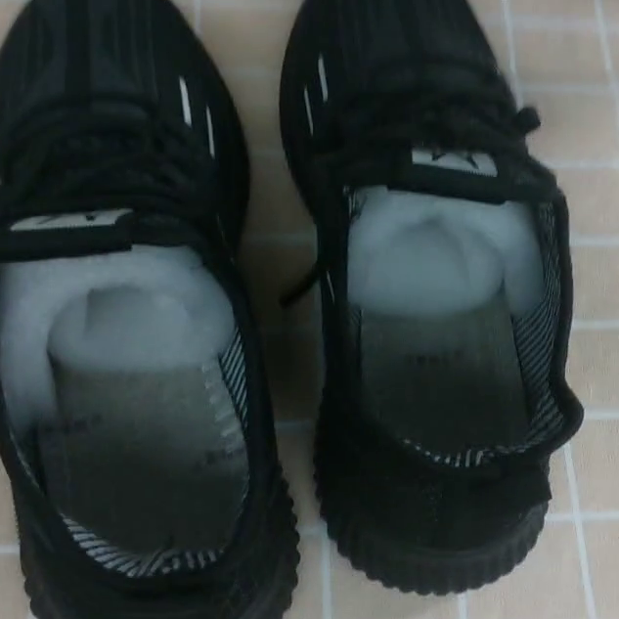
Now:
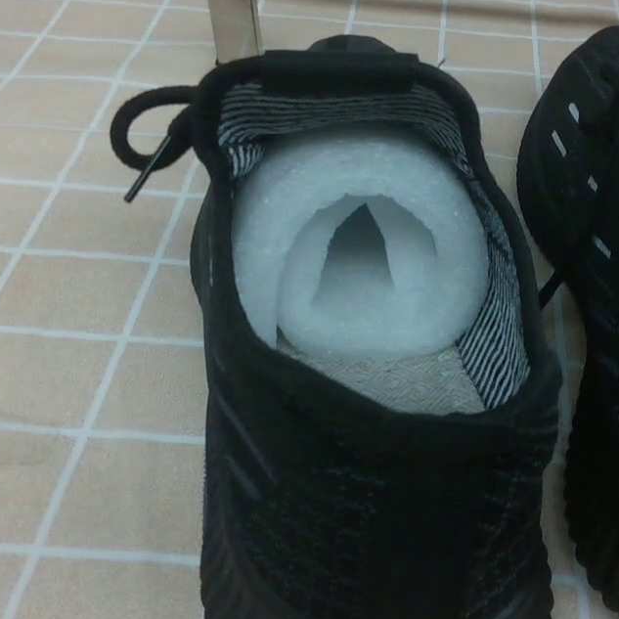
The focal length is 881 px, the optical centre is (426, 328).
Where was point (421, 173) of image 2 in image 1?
[162, 267]
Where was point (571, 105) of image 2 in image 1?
[320, 62]
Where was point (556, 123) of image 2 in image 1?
[307, 78]
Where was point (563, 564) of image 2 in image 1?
[311, 519]
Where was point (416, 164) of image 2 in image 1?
[156, 262]
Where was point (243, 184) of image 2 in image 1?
out of view
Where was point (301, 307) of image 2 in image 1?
[73, 342]
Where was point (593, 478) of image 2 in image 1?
[328, 465]
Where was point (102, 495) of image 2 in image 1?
out of view
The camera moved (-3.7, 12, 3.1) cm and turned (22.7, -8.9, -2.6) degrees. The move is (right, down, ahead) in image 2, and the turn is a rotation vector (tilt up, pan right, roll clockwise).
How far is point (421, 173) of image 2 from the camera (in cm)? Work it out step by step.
Same point in image 1: (162, 267)
Lens distortion: small
Without the rotation = (162, 267) rotated by (-22.7, 8.9, 2.6) degrees = (293, 614)
Disparity in y = 614 - 173 = 441 px
Pixels from centre = 614 - 328 = 286 px
Depth = (focal length × move down - pixels from centre × move ahead) / disparity = (881 × 12 - 286 × 3.1) / 441 = (10572 - 886.6) / 441 = 9685.4 / 441 = 22.0 cm
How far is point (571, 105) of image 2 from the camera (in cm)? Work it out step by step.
Same point in image 1: (320, 62)
Lens distortion: small
Without the rotation = (320, 62) rotated by (-22.7, 8.9, 2.6) degrees = (464, 419)
Disparity in y = 419 - 105 = 314 px
Pixels from centre = 419 - 328 = 91 px
Depth = (focal length × move down - pixels from centre × move ahead) / disparity = (881 × 12 - 91 × 3.1) / 314 = (10572 - 282.1) / 314 = 10289.9 / 314 = 32.8 cm
